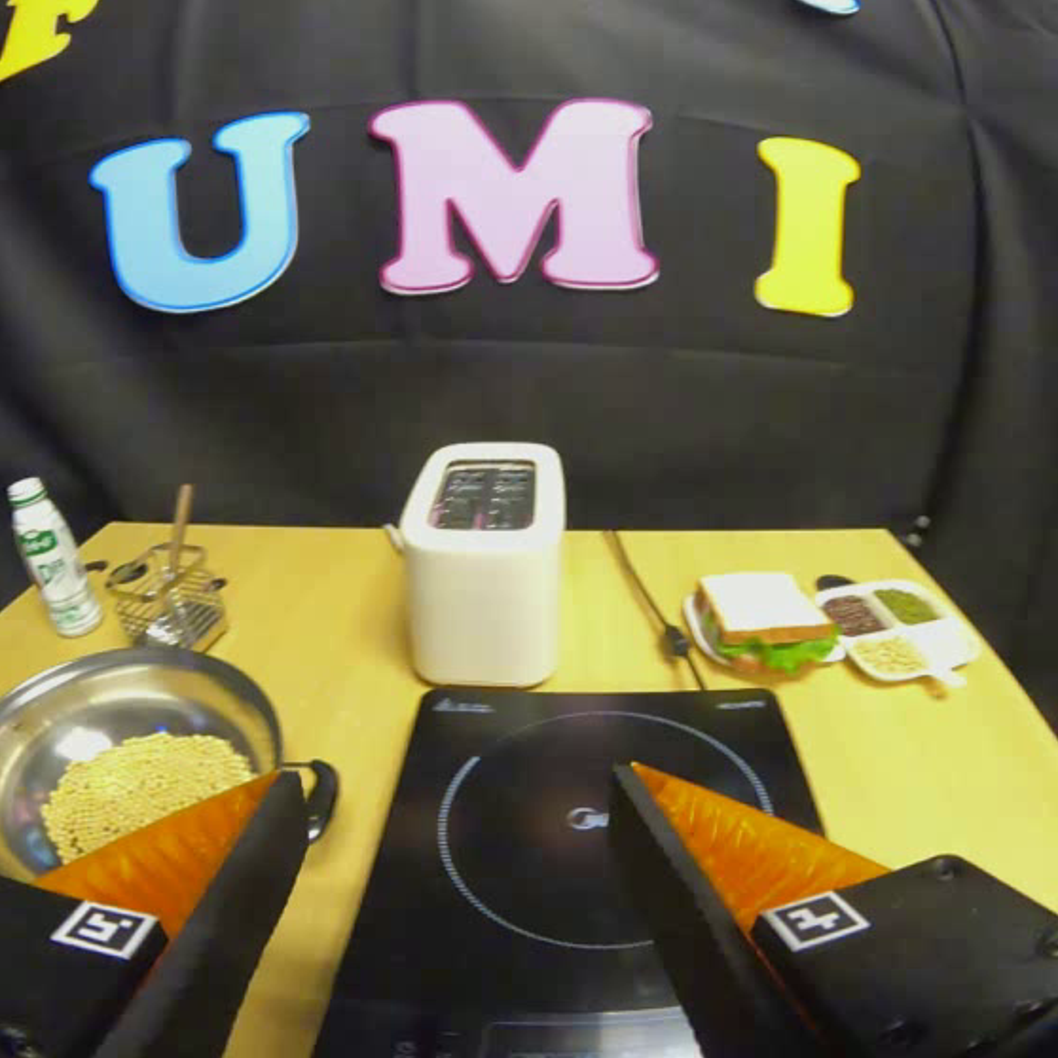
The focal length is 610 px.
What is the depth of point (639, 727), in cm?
39.4
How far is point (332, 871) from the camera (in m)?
0.338
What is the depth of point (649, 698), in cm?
41.9
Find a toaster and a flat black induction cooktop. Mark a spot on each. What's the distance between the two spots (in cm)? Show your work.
Toaster: at (482, 560), depth: about 45.1 cm
Flat black induction cooktop: at (547, 878), depth: about 28.6 cm
Gap across the image: about 19.7 cm
Depth gap = 45.1 - 28.6 = 16.5 cm
Total distance = sqrt(gap across the image^2 + depth gap^2) = sqrt(19.7^2 + 16.5^2) = 25.7 cm
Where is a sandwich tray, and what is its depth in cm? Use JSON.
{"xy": [759, 611], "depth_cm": 50.1}
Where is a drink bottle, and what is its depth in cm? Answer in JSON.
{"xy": [48, 556], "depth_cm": 54.9}
